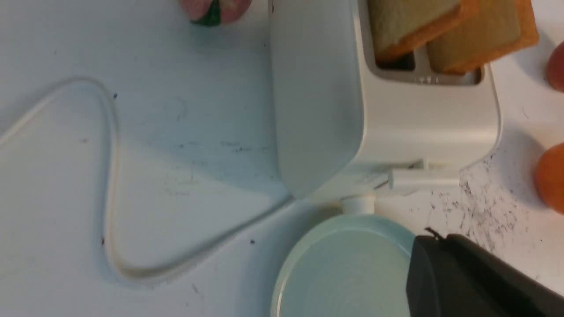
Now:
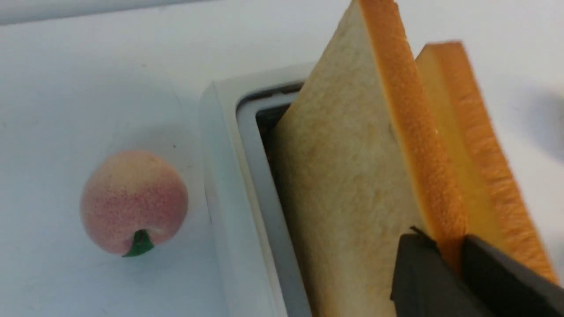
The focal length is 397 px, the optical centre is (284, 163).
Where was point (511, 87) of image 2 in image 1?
hidden
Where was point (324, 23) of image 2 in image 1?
out of view
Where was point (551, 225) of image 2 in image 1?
[509, 122]
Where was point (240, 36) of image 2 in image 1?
out of view
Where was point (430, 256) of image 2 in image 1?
on the gripper
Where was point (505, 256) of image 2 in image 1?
on the gripper
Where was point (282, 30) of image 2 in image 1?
out of view
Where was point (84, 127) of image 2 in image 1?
out of view
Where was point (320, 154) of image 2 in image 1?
out of view
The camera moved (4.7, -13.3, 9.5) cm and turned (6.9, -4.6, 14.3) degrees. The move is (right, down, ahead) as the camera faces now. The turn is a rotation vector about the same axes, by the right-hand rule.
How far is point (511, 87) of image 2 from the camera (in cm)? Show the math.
Same point in image 1: hidden, so can't triangulate
Estimated depth ~ 48.4 cm
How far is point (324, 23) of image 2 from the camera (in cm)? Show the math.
Same point in image 1: out of view, so can't triangulate
Estimated depth ~ 47.3 cm
